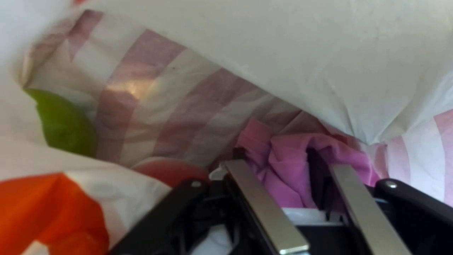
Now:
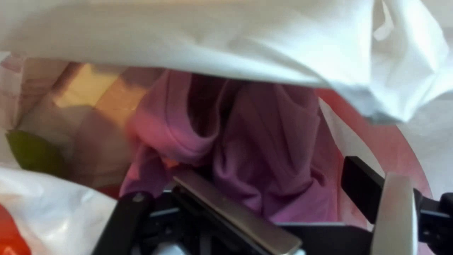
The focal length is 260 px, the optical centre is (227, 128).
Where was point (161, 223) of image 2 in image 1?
on the gripper
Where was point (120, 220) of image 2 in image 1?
on the gripper
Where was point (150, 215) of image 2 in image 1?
on the gripper
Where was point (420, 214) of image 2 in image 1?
on the gripper
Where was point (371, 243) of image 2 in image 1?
on the gripper
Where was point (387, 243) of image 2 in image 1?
on the gripper
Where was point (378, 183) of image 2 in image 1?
on the gripper
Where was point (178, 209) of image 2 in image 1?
on the gripper
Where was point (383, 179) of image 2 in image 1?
on the gripper
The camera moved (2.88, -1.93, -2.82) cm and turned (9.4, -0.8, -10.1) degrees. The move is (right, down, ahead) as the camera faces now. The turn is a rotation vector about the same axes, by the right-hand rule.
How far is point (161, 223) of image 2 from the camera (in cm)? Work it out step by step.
Same point in image 1: it moves with the camera, so can't triangulate
Depth ≈ 10.8 cm
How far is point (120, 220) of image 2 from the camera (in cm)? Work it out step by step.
Same point in image 1: it moves with the camera, so can't triangulate
Depth ≈ 8.9 cm
